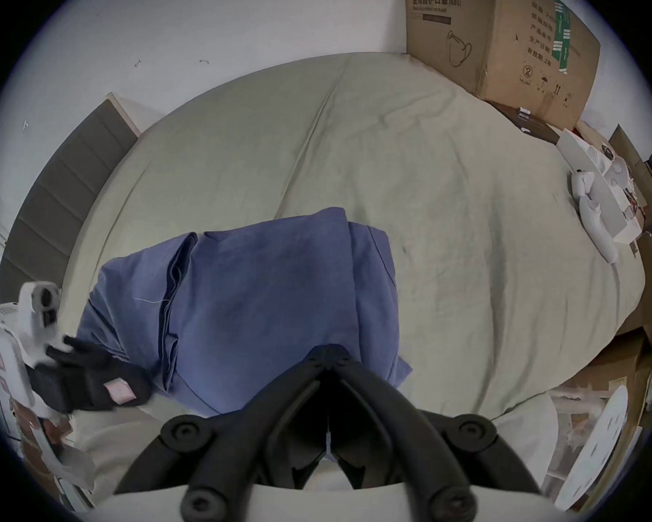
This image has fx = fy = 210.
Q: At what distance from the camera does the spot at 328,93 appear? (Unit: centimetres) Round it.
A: roughly 36 cm
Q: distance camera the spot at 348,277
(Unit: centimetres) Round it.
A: roughly 16 cm
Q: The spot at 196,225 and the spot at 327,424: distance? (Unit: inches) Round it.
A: roughly 11 in
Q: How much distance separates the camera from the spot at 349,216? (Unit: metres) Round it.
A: roughly 0.21 m
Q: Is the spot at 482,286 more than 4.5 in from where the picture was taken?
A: yes
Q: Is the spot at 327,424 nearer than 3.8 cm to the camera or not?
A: no
